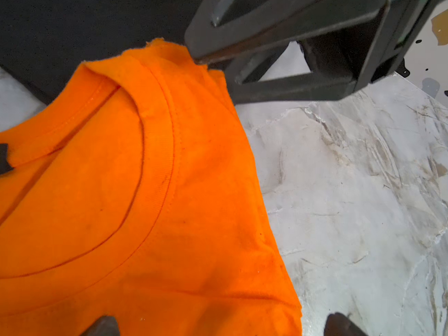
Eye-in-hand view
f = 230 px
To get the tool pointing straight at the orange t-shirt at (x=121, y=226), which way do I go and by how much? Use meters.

left: 0.054 meters, up: 0.018 meters

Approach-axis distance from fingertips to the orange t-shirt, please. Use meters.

0.039 meters

